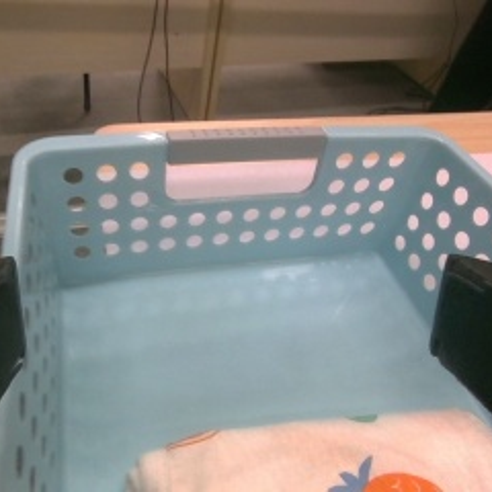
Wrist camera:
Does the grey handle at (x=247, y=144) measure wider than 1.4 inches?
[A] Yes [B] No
B
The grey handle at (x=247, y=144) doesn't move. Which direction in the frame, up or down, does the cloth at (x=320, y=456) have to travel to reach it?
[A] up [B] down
A
